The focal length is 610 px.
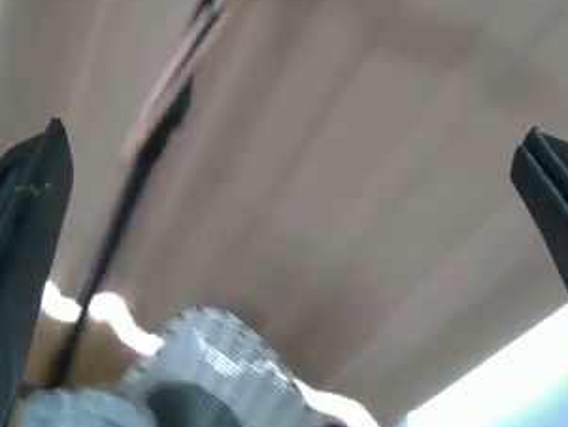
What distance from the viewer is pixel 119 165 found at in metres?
0.992

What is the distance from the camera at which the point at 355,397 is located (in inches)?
52.39

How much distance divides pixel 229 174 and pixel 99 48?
29.4 cm

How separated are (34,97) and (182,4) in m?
0.277

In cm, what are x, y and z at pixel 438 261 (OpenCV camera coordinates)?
(25.3, 7.8, 102.8)

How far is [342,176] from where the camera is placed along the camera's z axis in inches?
37.83

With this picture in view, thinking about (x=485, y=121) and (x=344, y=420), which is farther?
(x=344, y=420)

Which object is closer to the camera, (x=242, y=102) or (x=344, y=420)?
(x=242, y=102)

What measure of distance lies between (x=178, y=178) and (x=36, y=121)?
24.0cm

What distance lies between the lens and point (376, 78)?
2.788ft

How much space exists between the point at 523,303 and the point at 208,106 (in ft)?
1.970

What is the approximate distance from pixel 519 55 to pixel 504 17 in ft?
0.178

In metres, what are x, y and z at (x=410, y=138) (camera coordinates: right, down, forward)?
(0.181, -0.108, 0.890)

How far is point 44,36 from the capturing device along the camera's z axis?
809mm

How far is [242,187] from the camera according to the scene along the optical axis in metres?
1.020

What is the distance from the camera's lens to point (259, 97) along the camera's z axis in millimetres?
894

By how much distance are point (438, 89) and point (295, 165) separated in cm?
25.3

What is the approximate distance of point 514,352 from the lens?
1.056m

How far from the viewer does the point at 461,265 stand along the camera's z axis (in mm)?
1018

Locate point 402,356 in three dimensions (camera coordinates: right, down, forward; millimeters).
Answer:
(225, 269, 1198)
